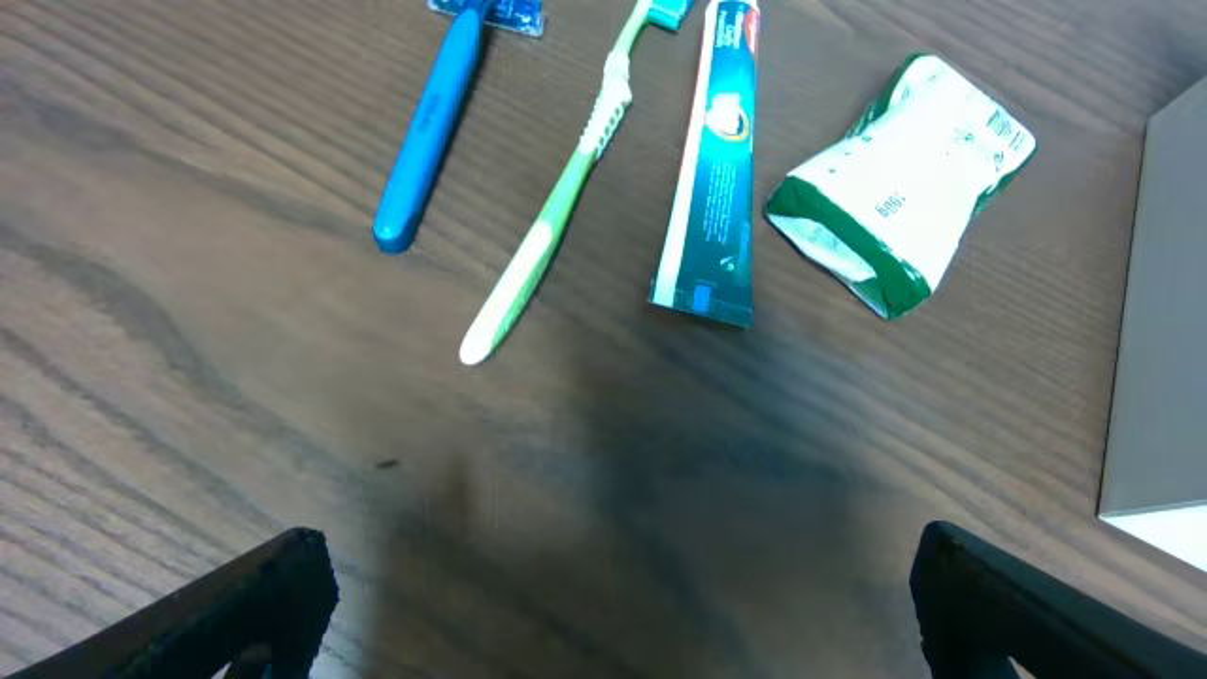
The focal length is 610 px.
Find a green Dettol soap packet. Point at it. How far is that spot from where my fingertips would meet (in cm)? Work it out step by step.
Where the fingertips would meet: pixel (601, 557), depth ~ 9.5 cm
Green Dettol soap packet: pixel (877, 204), depth ~ 18.3 cm
Forward = object depth - fingertip depth = 18.3 - 9.5 = 8.8 cm
Right of the fingertips ~ 8.2 cm
Down from the fingertips ~ -7.5 cm
Distance = sqrt(forward**2 + right**2 + down**2) = sqrt(8.8**2 + 8.2**2 + (-7.5)**2) = 14.2 cm
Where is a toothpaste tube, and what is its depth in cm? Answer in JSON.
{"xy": [702, 280], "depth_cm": 19.1}
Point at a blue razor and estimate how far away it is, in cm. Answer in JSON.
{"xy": [408, 191], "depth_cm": 18.7}
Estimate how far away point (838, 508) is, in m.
0.178
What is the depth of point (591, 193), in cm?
20.8
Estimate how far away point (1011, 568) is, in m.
0.075
